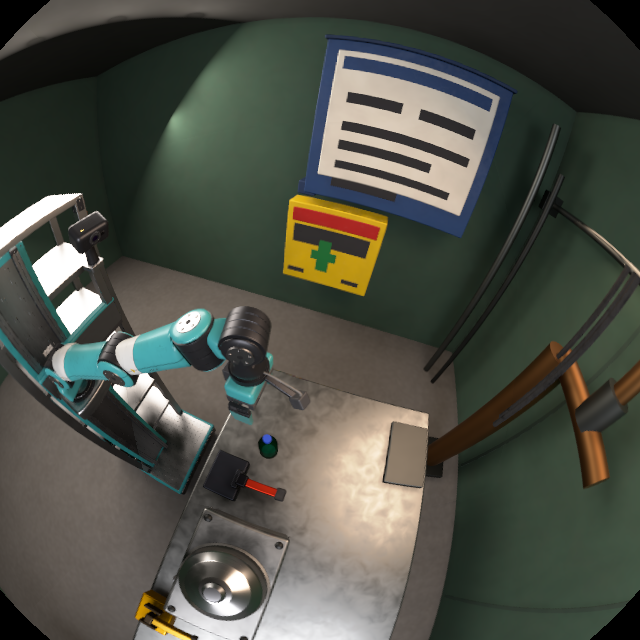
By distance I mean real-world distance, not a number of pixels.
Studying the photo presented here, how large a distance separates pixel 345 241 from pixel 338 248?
0.271 ft

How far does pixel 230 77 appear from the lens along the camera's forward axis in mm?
1229

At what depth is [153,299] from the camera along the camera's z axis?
243.0 centimetres

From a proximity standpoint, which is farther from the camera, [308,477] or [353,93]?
[353,93]

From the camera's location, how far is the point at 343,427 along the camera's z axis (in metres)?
0.96

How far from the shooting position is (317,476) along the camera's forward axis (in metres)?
0.80

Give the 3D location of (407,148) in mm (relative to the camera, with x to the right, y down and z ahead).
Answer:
(529, -1037, 1216)

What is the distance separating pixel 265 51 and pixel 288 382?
7.395ft

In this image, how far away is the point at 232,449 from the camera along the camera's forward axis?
821 mm

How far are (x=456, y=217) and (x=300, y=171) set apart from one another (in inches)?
47.30

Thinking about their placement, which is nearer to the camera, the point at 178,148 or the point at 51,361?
the point at 51,361

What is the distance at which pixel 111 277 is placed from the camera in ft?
8.45

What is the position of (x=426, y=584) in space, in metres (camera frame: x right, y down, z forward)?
(0.738, 1.834, 0.931)

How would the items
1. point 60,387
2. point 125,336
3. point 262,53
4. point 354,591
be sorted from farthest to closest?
point 262,53 > point 354,591 > point 60,387 > point 125,336

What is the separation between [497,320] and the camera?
179.0 cm

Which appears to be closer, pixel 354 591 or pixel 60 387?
pixel 60 387

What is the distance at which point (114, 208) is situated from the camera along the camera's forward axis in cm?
235.5

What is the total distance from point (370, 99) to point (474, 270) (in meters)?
1.57

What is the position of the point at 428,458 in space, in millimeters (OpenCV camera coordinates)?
(808, 1031, 1562)

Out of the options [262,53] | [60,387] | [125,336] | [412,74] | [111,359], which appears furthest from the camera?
[262,53]

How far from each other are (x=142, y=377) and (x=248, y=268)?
1.64 metres

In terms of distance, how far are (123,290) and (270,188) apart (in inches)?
87.56

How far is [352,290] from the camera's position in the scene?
2.06 m
